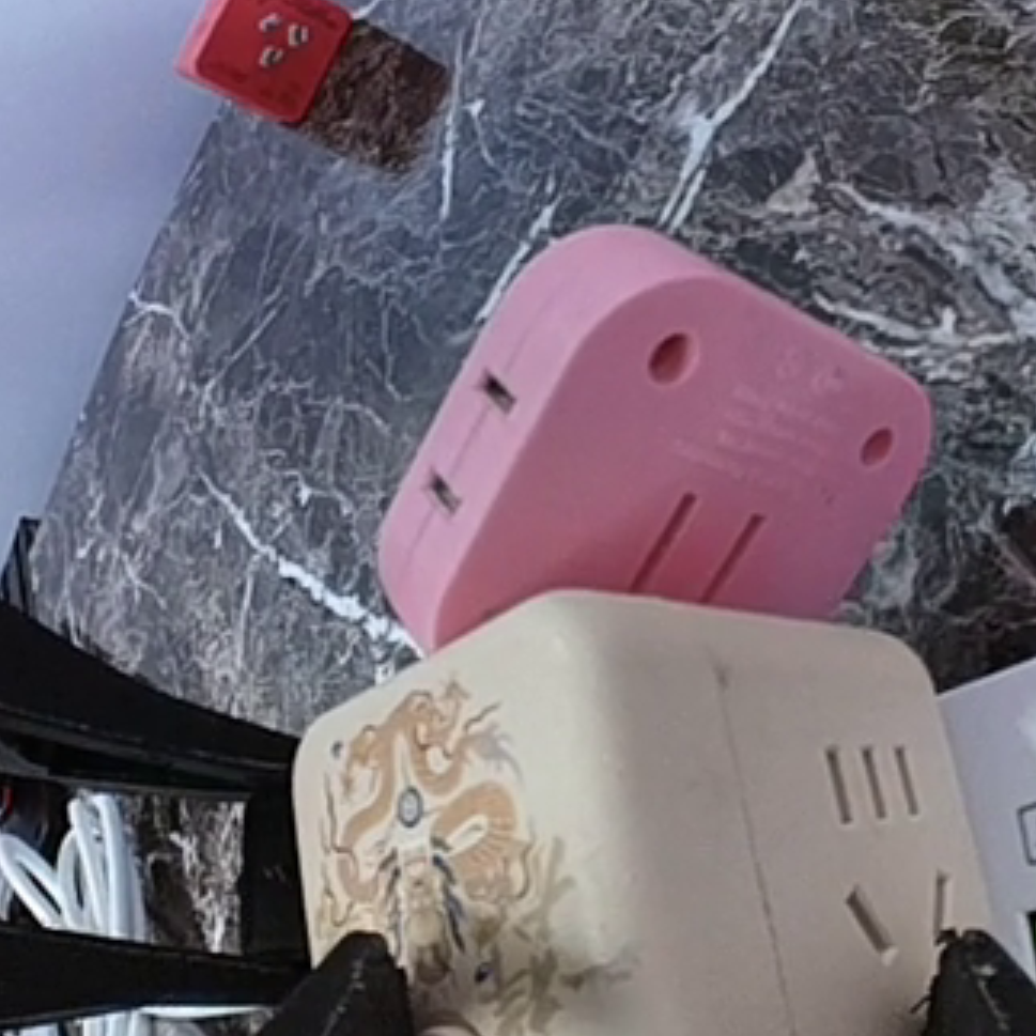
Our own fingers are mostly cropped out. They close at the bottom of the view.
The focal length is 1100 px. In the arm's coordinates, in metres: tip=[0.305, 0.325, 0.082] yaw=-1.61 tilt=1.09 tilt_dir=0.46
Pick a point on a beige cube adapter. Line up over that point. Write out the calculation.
Beige cube adapter: at (652, 838)
Spot straight below the gripper: (673, 991)
Gap right in the image ≈ 0.009 m
Gap up in the image ≈ 0.013 m
Image right, in the arm's axes = (cos(yaw), sin(yaw)) = (cos(-1.61), sin(-1.61)) = (-0.039, -0.999)
Image up, in the arm's axes = (-sin(yaw), cos(yaw)) = (0.999, -0.039)
Move = gap right × image right + gap up × image up = 0.009 × (-0.039, -0.999) + 0.013 × (0.999, -0.039) = (0.013, -0.009) m
Goal = tip + move = (0.305, 0.325) + (0.013, -0.009) = (0.318, 0.316) m
Distance to move = √(0.013² + (-0.009)²) = 0.016 m
Lined up already (within 0.02 m)? 0.016 < 0.02, so yes
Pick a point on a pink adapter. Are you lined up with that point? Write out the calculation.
Pink adapter: at (652, 431)
Spot straight below the gripper: (673, 991)
Gap right in the image ≈ -0.005 m
Gap up in the image ≈ 0.060 m
Image right, in the arm's axes = (cos(yaw), sin(yaw)) = (cos(-1.61), sin(-1.61)) = (-0.039, -0.999)
Image up, in the arm's axes = (-sin(yaw), cos(yaw)) = (0.999, -0.039)
Move = gap right × image right + gap up × image up = -0.005 × (-0.039, -0.999) + 0.060 × (0.999, -0.039) = (0.060, 0.003) m
Goal = tip + move = (0.305, 0.325) + (0.060, 0.003) = (0.365, 0.328) m
Distance to move = √(0.060² + 0.003²) = 0.060 m
Lined up (within 0.02 m)? 0.060 ≥ 0.02, so no
